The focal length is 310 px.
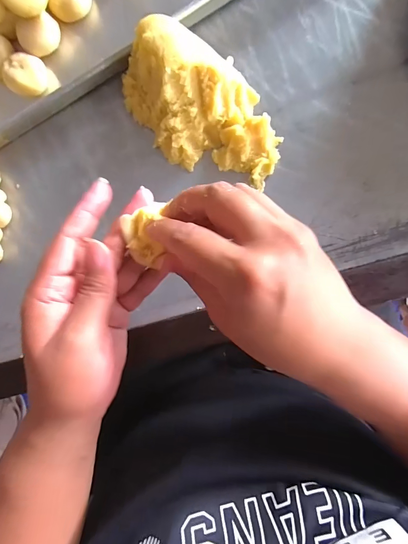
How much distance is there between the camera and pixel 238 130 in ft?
0.884

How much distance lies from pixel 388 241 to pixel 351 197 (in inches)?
1.97

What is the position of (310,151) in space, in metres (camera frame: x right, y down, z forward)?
(0.096, -0.108, 0.283)

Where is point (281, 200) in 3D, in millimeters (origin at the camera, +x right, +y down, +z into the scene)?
(70, -64, 284)

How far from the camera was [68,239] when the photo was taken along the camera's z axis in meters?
0.204

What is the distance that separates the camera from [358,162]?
0.278 meters

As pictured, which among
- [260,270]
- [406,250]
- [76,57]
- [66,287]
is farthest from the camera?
[76,57]

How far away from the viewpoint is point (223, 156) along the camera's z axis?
287mm

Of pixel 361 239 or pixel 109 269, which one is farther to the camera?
pixel 361 239

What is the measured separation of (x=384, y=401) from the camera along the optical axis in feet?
0.631

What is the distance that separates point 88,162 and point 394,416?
329 mm

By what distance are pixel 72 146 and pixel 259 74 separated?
192 millimetres

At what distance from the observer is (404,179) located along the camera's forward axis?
10.73 inches

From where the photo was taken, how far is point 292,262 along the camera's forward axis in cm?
16.2

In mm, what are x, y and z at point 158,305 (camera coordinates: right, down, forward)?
(-44, 32, 301)

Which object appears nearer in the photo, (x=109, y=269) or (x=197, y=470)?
(x=109, y=269)

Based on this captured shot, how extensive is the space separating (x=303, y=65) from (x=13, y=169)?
0.983 ft

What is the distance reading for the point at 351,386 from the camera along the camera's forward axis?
0.630 feet

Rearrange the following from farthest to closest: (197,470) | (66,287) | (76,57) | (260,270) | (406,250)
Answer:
(76,57) > (406,250) > (197,470) > (66,287) > (260,270)

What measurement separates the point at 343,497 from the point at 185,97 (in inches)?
12.92

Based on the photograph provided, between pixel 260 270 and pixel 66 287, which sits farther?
pixel 66 287

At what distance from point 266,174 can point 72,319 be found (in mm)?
204

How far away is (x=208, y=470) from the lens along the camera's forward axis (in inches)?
9.18
